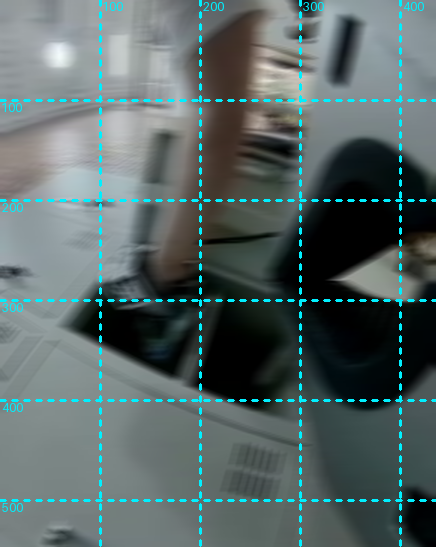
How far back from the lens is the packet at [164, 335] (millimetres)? ~418 mm
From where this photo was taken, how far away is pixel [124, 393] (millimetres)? ~260 mm
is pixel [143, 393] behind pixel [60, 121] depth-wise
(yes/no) no
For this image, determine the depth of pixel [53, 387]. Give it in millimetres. ~228 mm
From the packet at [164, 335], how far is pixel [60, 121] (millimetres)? ~4484 mm
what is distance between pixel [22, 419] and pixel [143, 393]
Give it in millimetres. ~176 mm
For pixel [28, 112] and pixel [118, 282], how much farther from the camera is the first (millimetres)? ~2305 mm
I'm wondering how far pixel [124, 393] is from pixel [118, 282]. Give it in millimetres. ~168 mm
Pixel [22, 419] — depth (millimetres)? ~182 mm
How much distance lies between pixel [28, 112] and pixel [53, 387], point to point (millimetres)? ~5169 mm
